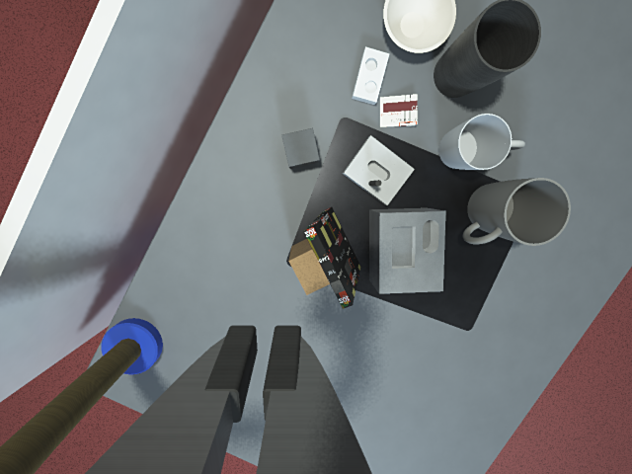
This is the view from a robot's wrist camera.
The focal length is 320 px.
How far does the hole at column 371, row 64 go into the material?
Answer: roughly 0.8 centimetres
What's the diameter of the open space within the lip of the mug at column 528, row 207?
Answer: roughly 8.4 centimetres
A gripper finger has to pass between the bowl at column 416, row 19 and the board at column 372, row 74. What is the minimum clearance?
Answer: roughly 1.7 centimetres
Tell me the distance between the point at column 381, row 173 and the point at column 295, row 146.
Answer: roughly 14.6 centimetres
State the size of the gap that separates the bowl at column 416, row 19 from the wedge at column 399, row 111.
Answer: roughly 5.4 centimetres
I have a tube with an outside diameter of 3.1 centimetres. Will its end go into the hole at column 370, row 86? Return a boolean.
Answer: false
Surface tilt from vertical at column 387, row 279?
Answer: roughly 90 degrees
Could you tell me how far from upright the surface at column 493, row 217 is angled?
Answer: roughly 2 degrees
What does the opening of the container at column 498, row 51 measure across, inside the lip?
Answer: roughly 7.4 centimetres
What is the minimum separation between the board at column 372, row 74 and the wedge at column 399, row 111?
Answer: roughly 0.5 centimetres
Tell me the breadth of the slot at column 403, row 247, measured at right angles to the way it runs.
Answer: roughly 3.3 centimetres
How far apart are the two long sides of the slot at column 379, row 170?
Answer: roughly 1.7 centimetres
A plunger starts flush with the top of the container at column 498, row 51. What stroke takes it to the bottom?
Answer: roughly 12.1 centimetres
